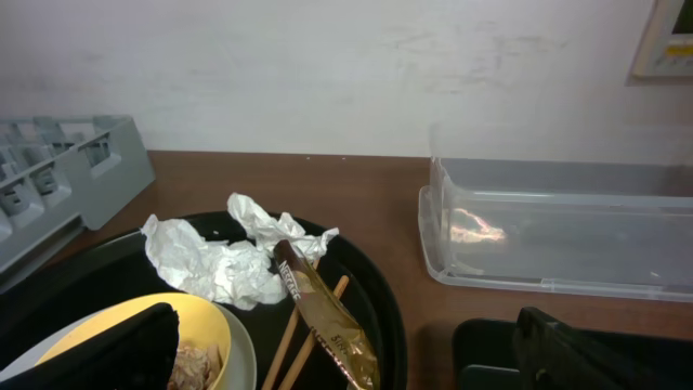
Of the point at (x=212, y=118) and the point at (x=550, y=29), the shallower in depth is the point at (x=550, y=29).
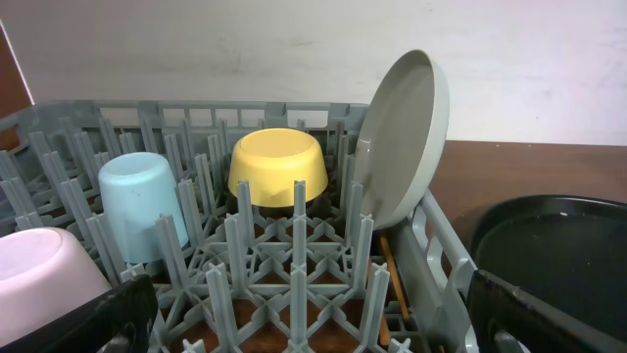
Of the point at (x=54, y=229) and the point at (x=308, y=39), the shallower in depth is the point at (x=54, y=229).
